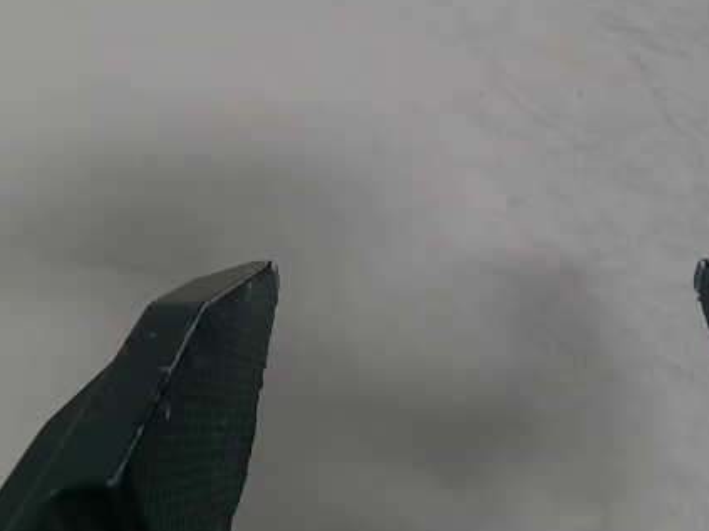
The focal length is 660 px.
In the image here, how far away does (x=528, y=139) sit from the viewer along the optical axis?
161mm

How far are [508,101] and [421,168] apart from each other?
1.21 inches

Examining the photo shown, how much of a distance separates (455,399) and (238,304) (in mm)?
63

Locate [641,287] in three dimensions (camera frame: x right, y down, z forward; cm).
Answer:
(6.5, 0.5, 14.4)

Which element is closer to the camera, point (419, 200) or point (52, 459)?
point (52, 459)

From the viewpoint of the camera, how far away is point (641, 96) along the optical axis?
165 millimetres

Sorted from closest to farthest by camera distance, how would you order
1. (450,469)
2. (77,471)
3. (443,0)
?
(77,471), (450,469), (443,0)

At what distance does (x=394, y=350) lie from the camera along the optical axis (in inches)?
5.57

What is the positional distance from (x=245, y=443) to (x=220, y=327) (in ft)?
0.062

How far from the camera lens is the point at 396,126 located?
0.542ft

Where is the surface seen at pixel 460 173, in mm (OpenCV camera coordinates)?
(26, -22, 159)

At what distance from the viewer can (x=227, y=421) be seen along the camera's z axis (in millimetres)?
82

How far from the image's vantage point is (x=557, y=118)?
0.536 ft

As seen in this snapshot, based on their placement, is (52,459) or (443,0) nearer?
(52,459)

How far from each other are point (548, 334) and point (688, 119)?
72mm

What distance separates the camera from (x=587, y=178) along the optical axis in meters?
0.156

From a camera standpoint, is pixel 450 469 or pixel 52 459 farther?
pixel 450 469

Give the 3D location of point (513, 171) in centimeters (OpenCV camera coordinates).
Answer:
(3.9, -2.3, 15.8)

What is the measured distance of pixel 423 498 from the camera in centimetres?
12.3

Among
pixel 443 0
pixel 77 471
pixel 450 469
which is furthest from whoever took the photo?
pixel 443 0

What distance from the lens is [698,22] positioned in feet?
0.570

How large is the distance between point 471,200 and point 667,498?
0.249ft

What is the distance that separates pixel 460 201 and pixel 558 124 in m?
0.035
